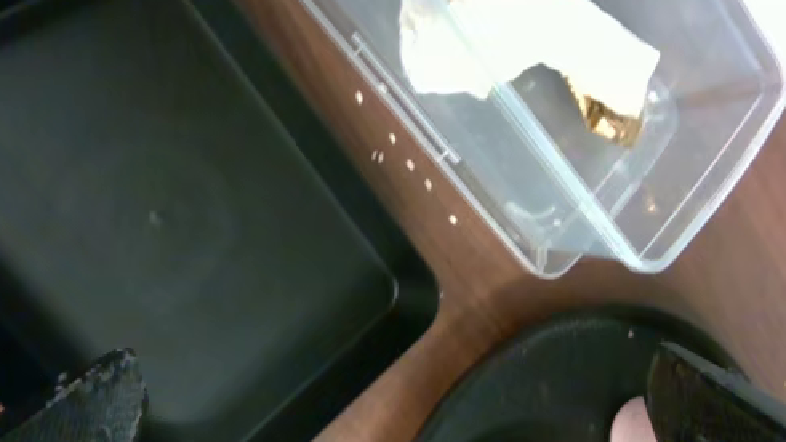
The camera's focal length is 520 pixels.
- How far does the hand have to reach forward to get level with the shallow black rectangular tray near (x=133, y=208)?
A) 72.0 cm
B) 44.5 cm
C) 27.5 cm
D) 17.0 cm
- D)
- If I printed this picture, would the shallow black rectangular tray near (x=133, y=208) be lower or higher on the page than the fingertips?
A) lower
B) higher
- B)
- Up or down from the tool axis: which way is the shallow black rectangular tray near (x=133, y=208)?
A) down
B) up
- A)
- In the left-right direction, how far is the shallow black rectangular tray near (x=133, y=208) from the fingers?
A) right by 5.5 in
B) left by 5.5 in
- B)
